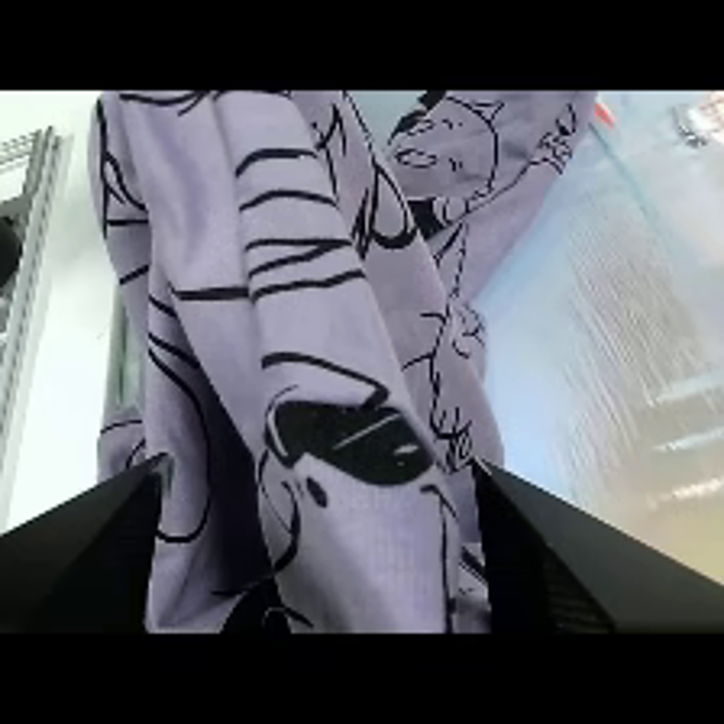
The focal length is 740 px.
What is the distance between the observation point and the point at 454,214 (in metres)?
0.51

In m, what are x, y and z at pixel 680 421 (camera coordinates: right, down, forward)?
(0.188, 0.011, 0.381)

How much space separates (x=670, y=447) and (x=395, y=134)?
1.006ft

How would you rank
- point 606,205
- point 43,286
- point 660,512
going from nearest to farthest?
point 660,512, point 606,205, point 43,286

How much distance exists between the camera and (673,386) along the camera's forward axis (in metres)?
0.39

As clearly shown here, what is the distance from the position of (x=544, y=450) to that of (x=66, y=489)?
30.5cm

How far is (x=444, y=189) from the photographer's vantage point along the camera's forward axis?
53.0 cm

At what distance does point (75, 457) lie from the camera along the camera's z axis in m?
0.51

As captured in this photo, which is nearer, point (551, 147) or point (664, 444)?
point (664, 444)

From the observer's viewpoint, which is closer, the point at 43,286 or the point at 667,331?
the point at 667,331

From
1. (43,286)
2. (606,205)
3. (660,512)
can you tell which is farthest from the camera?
(43,286)

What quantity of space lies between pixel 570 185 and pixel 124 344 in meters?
0.35

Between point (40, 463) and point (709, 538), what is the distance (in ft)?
1.34

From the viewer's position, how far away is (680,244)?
1.484ft

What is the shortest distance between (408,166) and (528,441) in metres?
0.23

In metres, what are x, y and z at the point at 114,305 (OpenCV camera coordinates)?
(-0.161, -0.077, 0.600)

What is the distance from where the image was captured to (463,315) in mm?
454

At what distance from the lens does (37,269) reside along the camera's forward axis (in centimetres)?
66.2

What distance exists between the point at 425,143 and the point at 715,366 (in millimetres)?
256

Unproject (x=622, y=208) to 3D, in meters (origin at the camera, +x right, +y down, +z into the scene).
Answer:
(0.202, -0.126, 0.487)

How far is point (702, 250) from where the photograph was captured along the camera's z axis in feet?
1.46

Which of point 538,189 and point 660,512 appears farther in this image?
point 538,189

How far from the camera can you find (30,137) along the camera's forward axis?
2.711 ft
